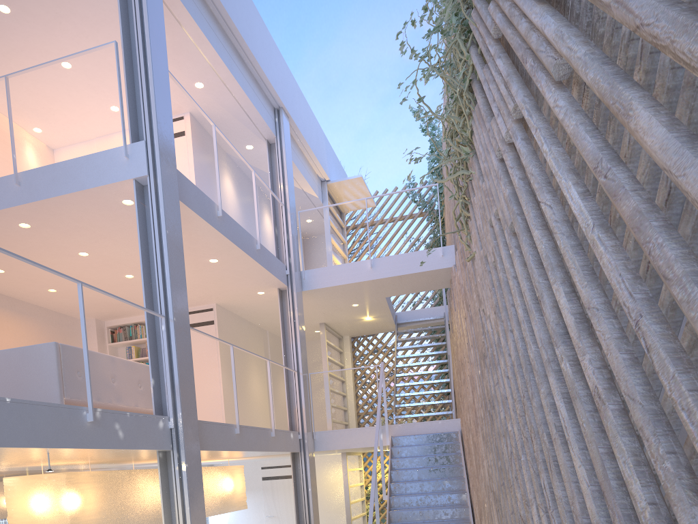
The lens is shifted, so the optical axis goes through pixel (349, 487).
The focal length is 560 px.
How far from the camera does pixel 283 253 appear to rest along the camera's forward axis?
180 inches

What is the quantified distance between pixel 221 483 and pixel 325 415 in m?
1.97

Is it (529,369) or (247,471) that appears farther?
(247,471)

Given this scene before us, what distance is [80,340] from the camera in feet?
16.3

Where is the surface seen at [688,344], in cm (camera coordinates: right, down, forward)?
(38, -16, 62)

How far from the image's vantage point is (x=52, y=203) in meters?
2.92

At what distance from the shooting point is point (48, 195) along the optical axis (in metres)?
2.86

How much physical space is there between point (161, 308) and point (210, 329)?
2.15m

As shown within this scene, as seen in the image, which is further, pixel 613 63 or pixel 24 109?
pixel 24 109

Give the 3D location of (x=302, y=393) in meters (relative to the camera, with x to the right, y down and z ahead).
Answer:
(-0.37, -0.76, 4.52)

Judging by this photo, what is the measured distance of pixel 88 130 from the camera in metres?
4.20

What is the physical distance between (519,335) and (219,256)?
9.72ft

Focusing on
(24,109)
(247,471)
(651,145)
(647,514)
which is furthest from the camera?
(247,471)

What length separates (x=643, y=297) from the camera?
0.61 meters

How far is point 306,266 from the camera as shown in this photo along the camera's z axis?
6449 mm

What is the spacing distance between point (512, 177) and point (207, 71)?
3.37 meters

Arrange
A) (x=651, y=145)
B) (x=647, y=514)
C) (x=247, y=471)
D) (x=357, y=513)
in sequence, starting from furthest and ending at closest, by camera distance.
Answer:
1. (x=247, y=471)
2. (x=357, y=513)
3. (x=647, y=514)
4. (x=651, y=145)

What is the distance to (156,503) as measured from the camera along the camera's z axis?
3.97 metres

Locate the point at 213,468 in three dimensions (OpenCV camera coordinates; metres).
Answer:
(-1.16, -0.17, 4.80)

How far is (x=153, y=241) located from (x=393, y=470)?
6.94 ft

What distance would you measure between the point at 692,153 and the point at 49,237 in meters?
3.70

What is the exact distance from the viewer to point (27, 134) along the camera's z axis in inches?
164

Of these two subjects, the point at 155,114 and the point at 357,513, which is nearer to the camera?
the point at 155,114
